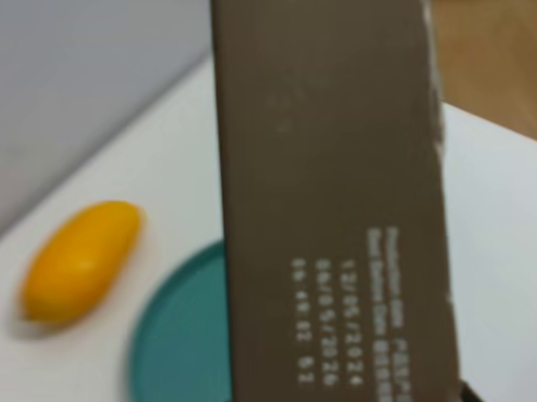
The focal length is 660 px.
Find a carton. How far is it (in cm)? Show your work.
Pixel: (336, 242)
Edge pixels: (227, 259), (446, 246)
Span in the image = √((446 − 227)² + (259 − 246)²) = 219 px
Real span ≈ 3.1 cm
Depth = focal length × real span ÷ span in the image = 660 × 3.1 ÷ 219 = 9.3 cm
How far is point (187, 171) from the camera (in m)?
0.656
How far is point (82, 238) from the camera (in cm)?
55.1
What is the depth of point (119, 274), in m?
0.580
